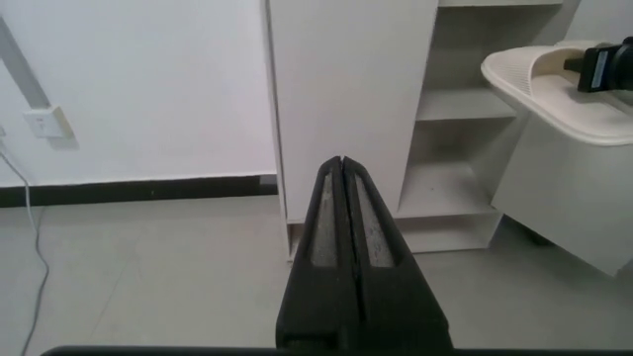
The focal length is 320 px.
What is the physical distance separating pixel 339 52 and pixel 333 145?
0.16 metres

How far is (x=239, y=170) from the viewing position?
2.823 feet

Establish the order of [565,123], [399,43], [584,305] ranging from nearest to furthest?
[565,123] → [399,43] → [584,305]

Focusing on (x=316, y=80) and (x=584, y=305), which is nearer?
(x=316, y=80)

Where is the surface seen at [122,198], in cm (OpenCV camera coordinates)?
(-51.4, 4.2, 86.5)

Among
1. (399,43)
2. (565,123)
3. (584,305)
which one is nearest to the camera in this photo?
(565,123)

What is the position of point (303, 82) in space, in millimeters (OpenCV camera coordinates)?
(-13, -151, 483)

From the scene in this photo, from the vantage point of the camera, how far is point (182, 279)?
711 mm

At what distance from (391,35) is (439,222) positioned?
1.694 ft

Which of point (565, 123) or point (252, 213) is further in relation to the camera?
point (252, 213)

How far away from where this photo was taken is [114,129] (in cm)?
76.6

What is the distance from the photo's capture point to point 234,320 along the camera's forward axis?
642 millimetres

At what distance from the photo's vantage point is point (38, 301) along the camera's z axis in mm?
671

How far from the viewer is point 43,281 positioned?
0.70 meters

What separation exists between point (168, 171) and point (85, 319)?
1.235ft

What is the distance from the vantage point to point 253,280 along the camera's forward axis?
71.0 cm

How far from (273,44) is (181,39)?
0.33 metres

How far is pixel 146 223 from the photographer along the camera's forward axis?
825 millimetres

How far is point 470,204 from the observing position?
2.237 feet

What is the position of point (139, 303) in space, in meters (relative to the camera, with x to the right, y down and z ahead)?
(-0.360, 0.253, 0.667)

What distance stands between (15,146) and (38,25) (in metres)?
0.32

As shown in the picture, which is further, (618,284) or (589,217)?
(618,284)

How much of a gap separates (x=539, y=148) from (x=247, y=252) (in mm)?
635
